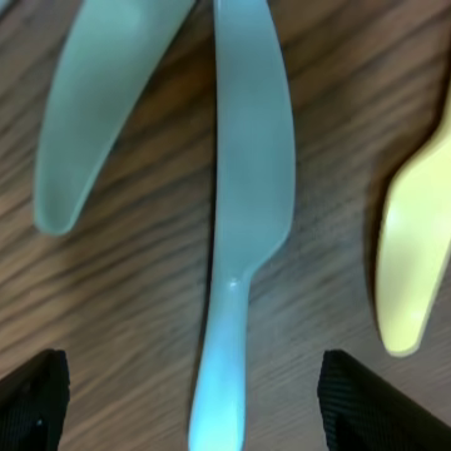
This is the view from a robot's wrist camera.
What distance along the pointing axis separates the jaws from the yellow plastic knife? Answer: 3.6 centimeters
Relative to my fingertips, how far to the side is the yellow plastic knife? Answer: 6.9 centimeters to the right
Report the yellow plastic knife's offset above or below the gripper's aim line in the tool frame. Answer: 3.5 centimeters up
